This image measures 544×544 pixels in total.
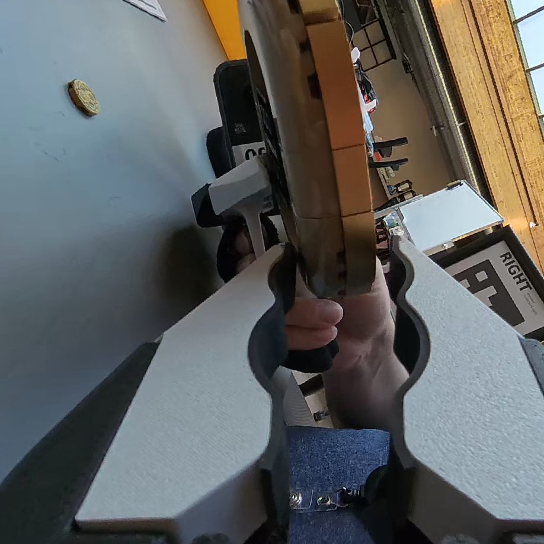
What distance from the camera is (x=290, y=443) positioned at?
29.7cm

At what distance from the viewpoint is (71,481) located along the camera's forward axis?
2.87 inches

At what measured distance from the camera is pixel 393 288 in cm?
12.1

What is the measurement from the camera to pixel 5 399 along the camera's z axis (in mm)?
136

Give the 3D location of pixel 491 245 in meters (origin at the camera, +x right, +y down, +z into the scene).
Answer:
(0.449, -0.052, 0.901)

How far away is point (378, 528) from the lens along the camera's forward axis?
214 millimetres

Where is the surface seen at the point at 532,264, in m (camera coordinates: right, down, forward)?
(0.502, -0.015, 0.838)

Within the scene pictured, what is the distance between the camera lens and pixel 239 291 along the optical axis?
112 mm

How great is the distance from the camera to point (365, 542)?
8.31 inches

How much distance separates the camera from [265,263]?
12.2cm

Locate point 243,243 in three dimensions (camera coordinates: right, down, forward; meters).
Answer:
(-0.011, -0.015, 0.260)

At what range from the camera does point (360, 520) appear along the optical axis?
0.222 m
